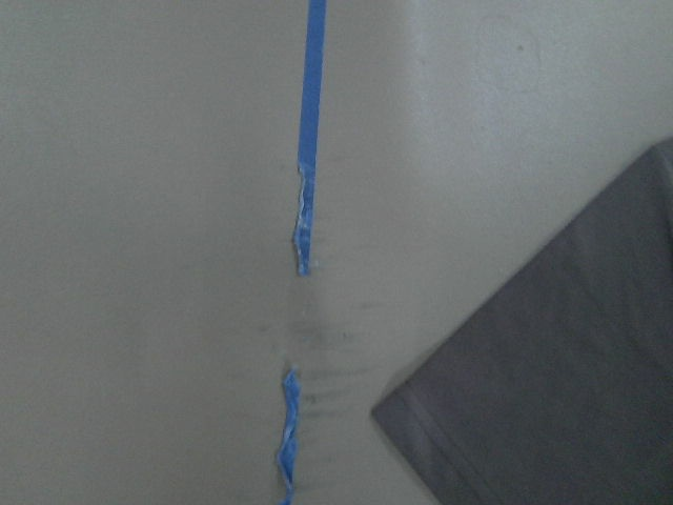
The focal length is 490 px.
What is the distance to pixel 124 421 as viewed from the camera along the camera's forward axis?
230 millimetres

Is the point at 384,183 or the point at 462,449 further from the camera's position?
the point at 384,183

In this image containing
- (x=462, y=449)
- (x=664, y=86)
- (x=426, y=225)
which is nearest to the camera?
(x=462, y=449)

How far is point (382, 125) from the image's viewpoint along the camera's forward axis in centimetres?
27.0

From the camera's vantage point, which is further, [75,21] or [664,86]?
[664,86]

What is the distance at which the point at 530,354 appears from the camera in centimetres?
25.2

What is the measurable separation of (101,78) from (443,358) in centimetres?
23.4

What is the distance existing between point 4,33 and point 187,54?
99 mm

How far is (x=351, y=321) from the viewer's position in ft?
0.814

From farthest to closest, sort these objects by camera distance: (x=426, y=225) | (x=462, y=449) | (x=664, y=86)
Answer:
1. (x=664, y=86)
2. (x=426, y=225)
3. (x=462, y=449)

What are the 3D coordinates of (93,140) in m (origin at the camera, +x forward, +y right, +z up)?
(0.256, -0.128, 0.060)

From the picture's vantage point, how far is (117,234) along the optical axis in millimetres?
247

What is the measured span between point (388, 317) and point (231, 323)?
7.9cm

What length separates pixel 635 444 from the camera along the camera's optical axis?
0.247 metres

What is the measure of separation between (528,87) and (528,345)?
146 mm

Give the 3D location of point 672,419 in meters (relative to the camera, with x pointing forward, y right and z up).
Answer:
(0.250, 0.172, -0.084)

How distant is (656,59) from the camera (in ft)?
0.959

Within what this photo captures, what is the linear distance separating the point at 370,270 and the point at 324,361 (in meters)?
0.052

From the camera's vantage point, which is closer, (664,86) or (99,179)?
(99,179)

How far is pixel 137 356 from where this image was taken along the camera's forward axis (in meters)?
0.236

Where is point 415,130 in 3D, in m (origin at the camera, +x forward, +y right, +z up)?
(0.271, 0.044, 0.069)

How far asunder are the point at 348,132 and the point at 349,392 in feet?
0.452

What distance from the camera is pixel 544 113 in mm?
279
